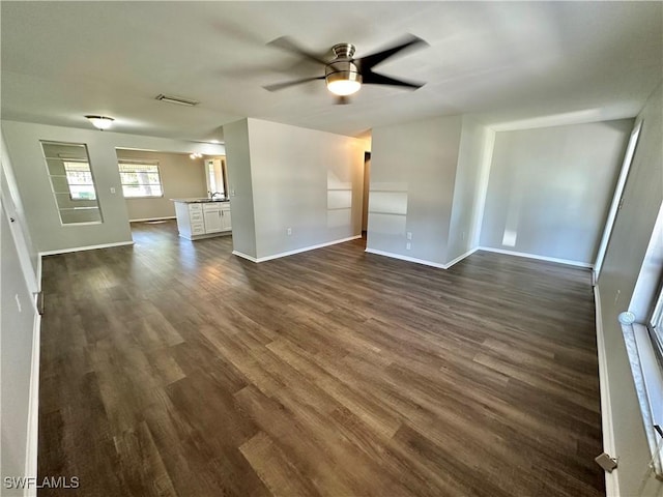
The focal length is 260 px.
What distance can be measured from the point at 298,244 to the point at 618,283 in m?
4.50

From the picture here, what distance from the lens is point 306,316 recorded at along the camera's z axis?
2.85 meters

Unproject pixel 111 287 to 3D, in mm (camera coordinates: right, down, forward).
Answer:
(-3070, 542, 3557)

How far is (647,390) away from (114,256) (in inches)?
271

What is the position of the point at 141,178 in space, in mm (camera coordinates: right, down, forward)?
(-6422, -2362, 8617)

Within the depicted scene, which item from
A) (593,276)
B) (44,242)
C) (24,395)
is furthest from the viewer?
(44,242)

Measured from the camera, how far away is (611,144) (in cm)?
413

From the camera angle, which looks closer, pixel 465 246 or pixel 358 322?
pixel 358 322

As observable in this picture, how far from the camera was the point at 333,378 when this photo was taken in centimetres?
195

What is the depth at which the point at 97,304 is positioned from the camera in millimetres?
3045

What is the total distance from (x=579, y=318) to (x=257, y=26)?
415cm

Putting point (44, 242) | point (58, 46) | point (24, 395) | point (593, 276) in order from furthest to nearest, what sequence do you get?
point (44, 242) → point (593, 276) → point (58, 46) → point (24, 395)

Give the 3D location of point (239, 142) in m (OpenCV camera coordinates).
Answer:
(-1.58, -1.83, 4.41)

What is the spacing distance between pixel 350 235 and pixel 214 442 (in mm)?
5416

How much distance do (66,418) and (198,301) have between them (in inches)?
63.0

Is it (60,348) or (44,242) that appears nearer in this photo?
(60,348)

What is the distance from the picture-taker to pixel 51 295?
10.7 feet

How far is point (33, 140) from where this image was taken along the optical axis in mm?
4605

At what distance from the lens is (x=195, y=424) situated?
61.9 inches

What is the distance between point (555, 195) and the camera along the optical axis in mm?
4684

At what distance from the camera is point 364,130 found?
5082mm

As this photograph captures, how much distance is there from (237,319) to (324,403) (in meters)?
1.45

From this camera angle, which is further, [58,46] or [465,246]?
[465,246]
